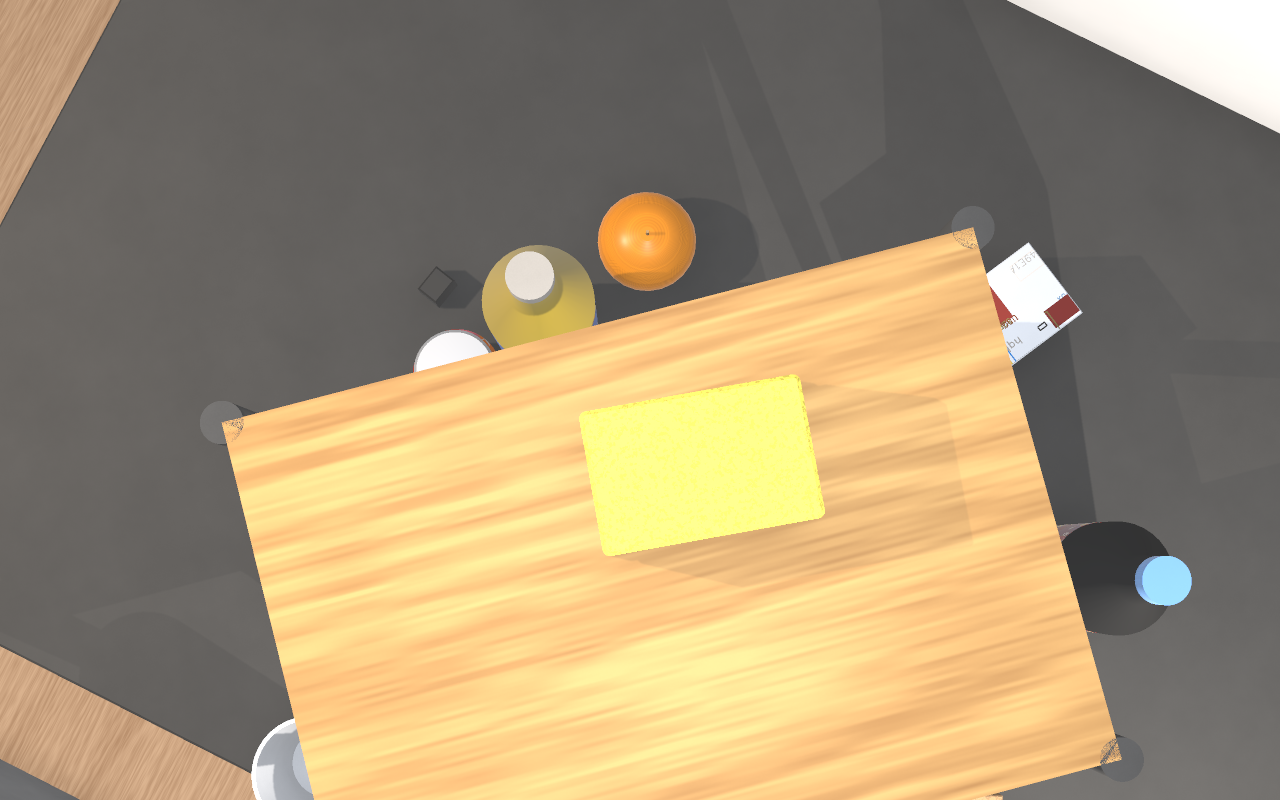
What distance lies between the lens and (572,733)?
0.918m

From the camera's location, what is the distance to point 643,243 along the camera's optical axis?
139.6 cm

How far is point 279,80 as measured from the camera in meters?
1.473

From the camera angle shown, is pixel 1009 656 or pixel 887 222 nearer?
pixel 1009 656

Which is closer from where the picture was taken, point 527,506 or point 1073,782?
point 527,506

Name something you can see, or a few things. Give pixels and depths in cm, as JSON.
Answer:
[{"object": "sponge", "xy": [701, 465], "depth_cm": 89.8}]

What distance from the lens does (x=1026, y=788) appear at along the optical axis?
1.433 m

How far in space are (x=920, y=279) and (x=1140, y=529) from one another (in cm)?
40.1

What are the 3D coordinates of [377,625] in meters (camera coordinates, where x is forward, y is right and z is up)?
(0.922, -0.128, -0.110)

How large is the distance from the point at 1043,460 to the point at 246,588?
24.31 inches

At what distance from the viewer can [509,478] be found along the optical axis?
928 mm

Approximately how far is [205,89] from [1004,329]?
640mm

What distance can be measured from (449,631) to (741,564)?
0.480 ft

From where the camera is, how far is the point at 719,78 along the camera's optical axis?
147.6 centimetres

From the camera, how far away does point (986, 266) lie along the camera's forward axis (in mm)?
1465

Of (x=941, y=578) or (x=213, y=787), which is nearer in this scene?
(x=941, y=578)

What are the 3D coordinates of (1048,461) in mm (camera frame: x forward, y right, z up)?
(1453, 314, -47)

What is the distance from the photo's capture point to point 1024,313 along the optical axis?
4.540 feet
